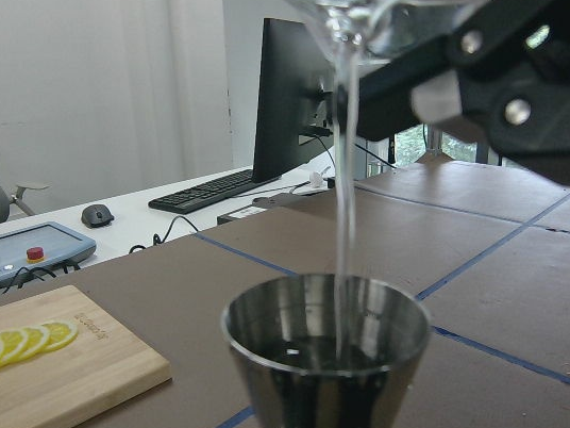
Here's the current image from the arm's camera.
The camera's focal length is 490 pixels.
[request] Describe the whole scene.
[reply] A clear liquid is being poured from a transparent vessel near a black gripper into a shiny metal cup. The cup is over a brown surface marked with blue lines, and a wooden board with lemon slices lies to the left. Behind it is a white desk with computer equipment.
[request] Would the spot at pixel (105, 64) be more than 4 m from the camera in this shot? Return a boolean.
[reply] false
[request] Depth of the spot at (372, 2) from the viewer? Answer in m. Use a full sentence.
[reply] The spot at (372, 2) lies at roughly 0.11 m from the camera.
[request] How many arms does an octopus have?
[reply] Eight arms
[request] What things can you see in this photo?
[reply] There is a metal cup, a wooden board with lemon slices, a keyboard, a mouse, a monitor, a controller with a button, some cables and part of a black gripper.
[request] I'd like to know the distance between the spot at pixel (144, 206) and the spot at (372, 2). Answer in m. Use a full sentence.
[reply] Taking depth into account, the spot at pixel (144, 206) and the spot at (372, 2) are 1.31 m apart.
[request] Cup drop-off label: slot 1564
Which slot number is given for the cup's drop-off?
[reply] The cup's drop-off is slot 1564.
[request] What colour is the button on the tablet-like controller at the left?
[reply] The button is red.
